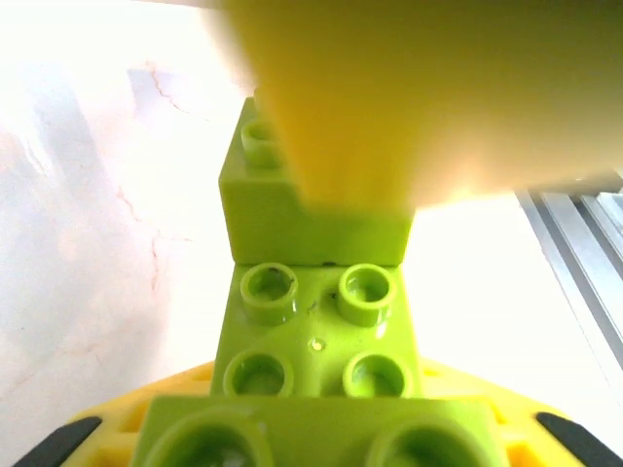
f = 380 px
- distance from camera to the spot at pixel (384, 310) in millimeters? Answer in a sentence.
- Relative to the camera, the spot at pixel (384, 310) sits at a depth of 75 mm.
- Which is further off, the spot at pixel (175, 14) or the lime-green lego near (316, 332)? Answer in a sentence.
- As for the spot at pixel (175, 14) and the lime-green lego near (316, 332), the farther away is the spot at pixel (175, 14).
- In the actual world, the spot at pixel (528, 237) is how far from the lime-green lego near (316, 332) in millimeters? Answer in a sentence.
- The lime-green lego near (316, 332) lies at a distance from the spot at pixel (528, 237) of about 213 mm.
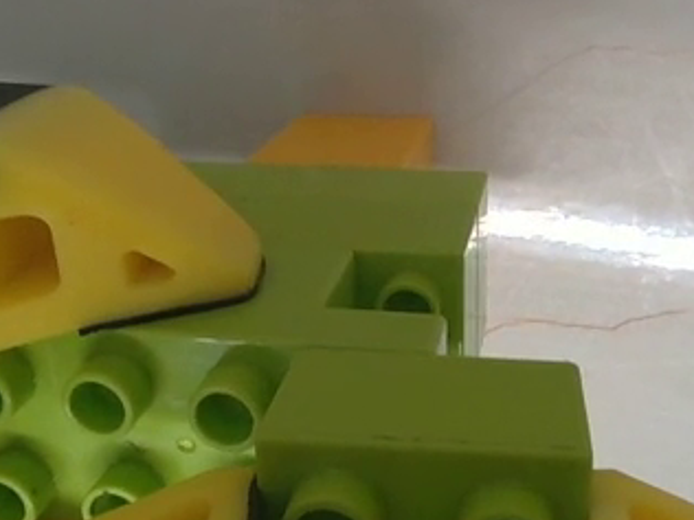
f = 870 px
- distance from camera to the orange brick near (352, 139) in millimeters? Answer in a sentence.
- Relative to the camera, the orange brick near (352, 139) sits at a depth of 187 mm.
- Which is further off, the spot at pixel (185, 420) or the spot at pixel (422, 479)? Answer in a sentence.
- As for the spot at pixel (185, 420) and the spot at pixel (422, 479), the farther away is the spot at pixel (185, 420).
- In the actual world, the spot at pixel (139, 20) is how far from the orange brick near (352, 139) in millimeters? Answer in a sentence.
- The orange brick near (352, 139) lies at a distance from the spot at pixel (139, 20) of about 60 mm.
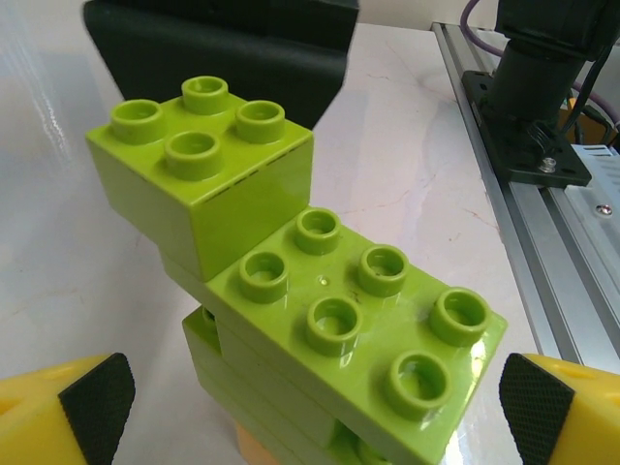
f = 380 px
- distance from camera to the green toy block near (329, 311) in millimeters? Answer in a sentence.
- Relative to the camera, the green toy block near (329, 311) sits at a depth of 67 mm.
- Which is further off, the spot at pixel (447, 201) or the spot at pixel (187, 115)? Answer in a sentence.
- As for the spot at pixel (447, 201) and the spot at pixel (187, 115), the farther away is the spot at pixel (447, 201).
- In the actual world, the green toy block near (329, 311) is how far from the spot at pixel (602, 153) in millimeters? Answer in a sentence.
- The spot at pixel (602, 153) lies at a distance from the green toy block near (329, 311) of about 375 mm.
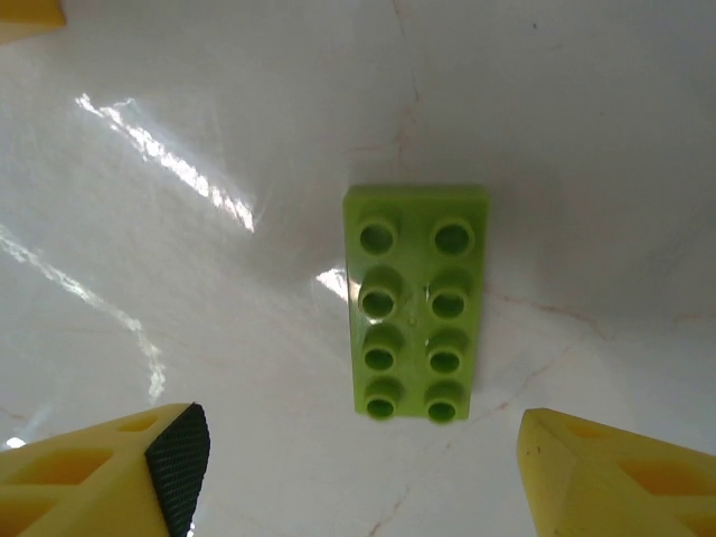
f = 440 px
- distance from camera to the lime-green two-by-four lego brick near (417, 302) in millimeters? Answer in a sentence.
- Relative to the camera, the lime-green two-by-four lego brick near (417, 302) sits at a depth of 109 mm.
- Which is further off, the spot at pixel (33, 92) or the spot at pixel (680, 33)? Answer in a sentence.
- As for the spot at pixel (33, 92) and the spot at pixel (680, 33), the farther away is the spot at pixel (33, 92).
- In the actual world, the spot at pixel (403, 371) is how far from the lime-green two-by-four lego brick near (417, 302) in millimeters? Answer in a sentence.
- The lime-green two-by-four lego brick near (417, 302) lies at a distance from the spot at pixel (403, 371) of about 22 mm.
